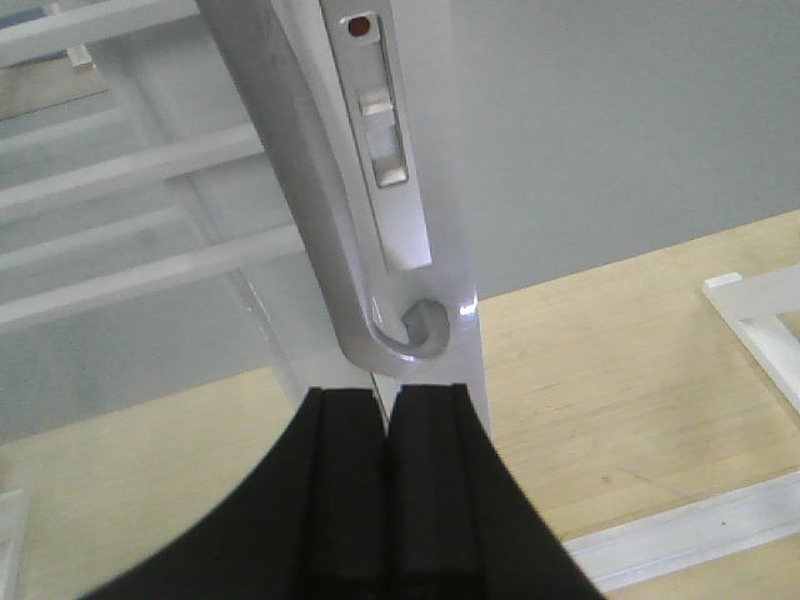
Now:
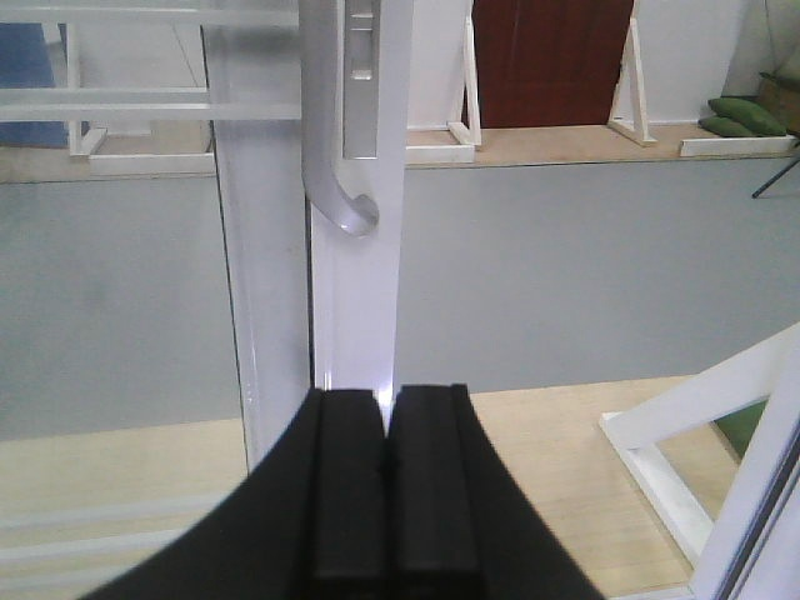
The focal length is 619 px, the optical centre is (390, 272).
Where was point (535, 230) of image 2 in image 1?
[601, 47]
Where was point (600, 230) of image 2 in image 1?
[679, 29]
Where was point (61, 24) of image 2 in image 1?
out of view
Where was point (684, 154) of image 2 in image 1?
out of view
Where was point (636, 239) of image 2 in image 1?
[724, 33]
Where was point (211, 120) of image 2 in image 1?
[202, 273]
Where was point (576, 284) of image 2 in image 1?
[658, 111]
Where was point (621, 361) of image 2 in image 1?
[721, 204]
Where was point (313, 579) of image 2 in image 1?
on the gripper
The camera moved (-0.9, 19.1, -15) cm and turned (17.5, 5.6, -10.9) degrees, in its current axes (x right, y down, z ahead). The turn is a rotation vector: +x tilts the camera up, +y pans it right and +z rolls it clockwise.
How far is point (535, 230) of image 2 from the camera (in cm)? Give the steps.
Match in image 1: (601, 47)
Lens distortion: small
With the camera's turn undone = (601, 47) rotated by (-17.5, -5.6, 10.9) degrees = (545, 282)
Disparity in y = 282 - 230 = 52 px
Pixels from centre = 282 - 272 = 10 px
Depth = (focal length * move down - pixels from centre * move ahead) / disparity = (619 * 19.1 - 10 * (-15)) / 52 = (11822.9 - (-150)) / 52 = 11972.9 / 52 = 230.2 cm
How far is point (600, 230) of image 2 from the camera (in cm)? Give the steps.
Match in image 1: (679, 29)
Lens distortion: small
With the camera's turn undone = (679, 29) rotated by (-17.5, -5.6, 10.9) degrees = (614, 281)
Disparity in y = 281 - 230 = 51 px
Pixels from centre = 281 - 272 = 9 px
Depth = (focal length * move down - pixels from centre * move ahead) / disparity = (619 * 19.1 - 9 * (-15)) / 51 = (11822.9 - (-135)) / 51 = 11957.9 / 51 = 234.5 cm
